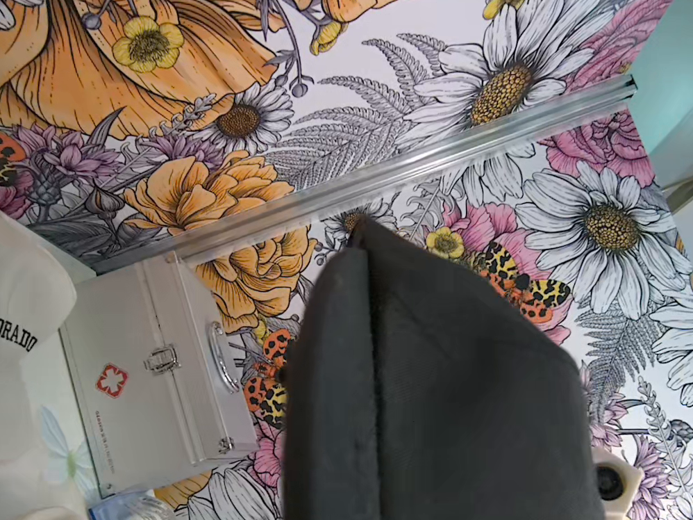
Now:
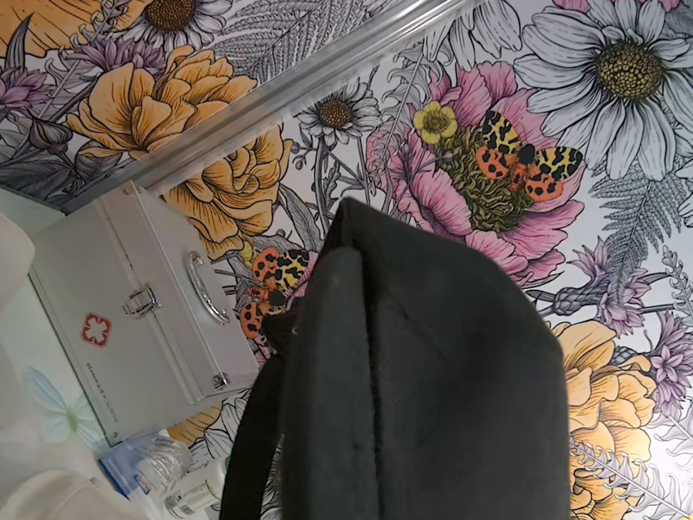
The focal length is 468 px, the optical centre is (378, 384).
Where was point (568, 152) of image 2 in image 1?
[558, 285]
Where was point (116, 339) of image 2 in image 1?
[130, 391]
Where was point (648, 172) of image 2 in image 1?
[626, 312]
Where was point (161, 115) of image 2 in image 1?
[205, 202]
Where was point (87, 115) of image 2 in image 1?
[143, 191]
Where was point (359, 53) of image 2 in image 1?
[385, 180]
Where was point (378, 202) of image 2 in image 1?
hidden
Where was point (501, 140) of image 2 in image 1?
[501, 266]
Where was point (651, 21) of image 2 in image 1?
[629, 192]
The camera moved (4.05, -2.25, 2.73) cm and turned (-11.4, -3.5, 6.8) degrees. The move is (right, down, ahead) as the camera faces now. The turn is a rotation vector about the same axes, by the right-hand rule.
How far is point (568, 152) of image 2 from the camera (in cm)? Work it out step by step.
Match in image 1: (558, 285)
Lens distortion: small, but non-square pixels can throw off triangulation
Depth by eye ≈ 70.2 cm
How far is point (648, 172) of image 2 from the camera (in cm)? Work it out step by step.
Match in image 1: (626, 312)
Lens distortion: small, but non-square pixels can throw off triangulation
Depth by eye ≈ 69.7 cm
